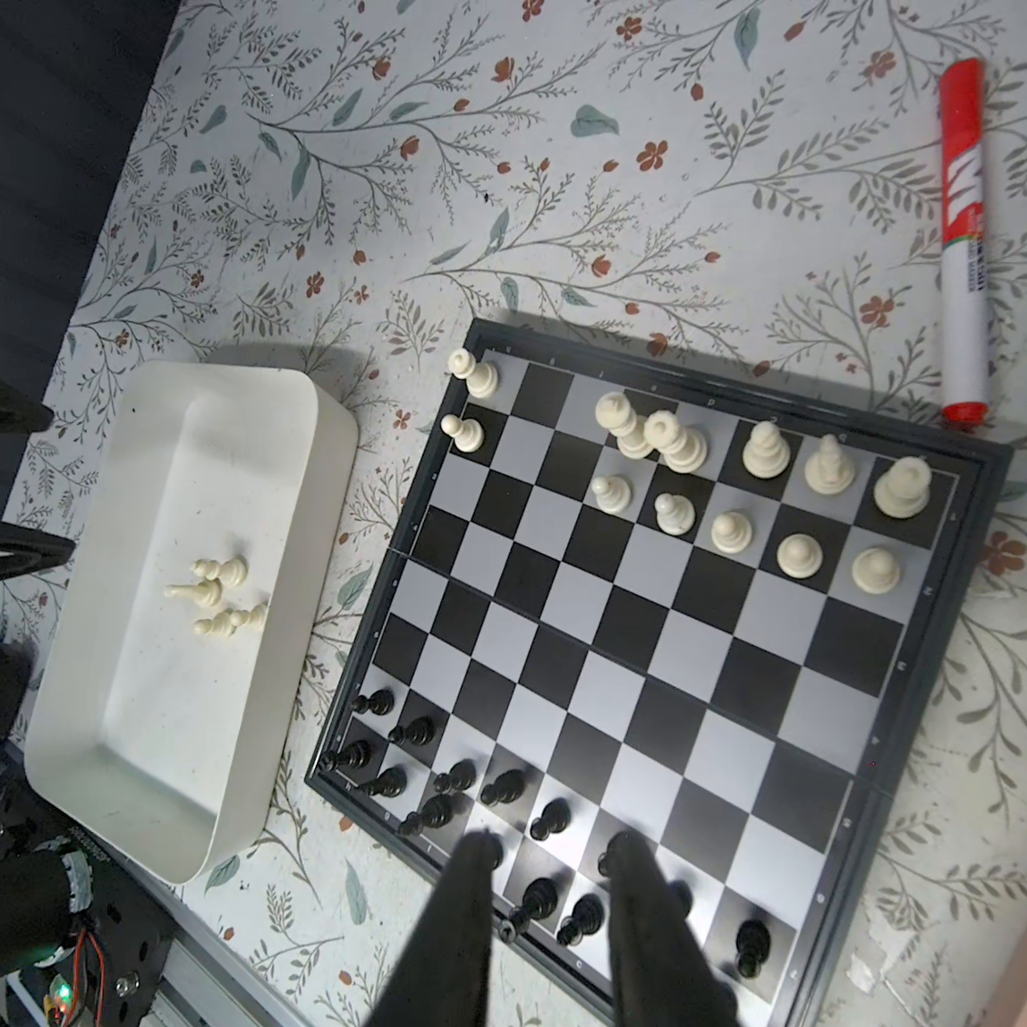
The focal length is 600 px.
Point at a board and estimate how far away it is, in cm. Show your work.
Location: (700, 695)
Endpoints: (537, 963), (741, 384)
Size in the image = √((741 − 537)² + (963 − 384)²) = 614 px
Real size ≈ 24.5 cm
Depth = focal length × real size / size in the image = 600 × 24.5 / 614 = 23.9 cm
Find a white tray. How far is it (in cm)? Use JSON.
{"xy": [162, 709], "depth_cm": 40.1}
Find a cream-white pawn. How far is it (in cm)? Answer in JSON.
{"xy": [902, 486], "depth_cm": 20.4}
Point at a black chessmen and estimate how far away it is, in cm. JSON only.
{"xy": [586, 919], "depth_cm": 24.1}
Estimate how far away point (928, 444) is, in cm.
22.6
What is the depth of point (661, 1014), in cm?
6.0
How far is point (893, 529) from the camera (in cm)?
22.7
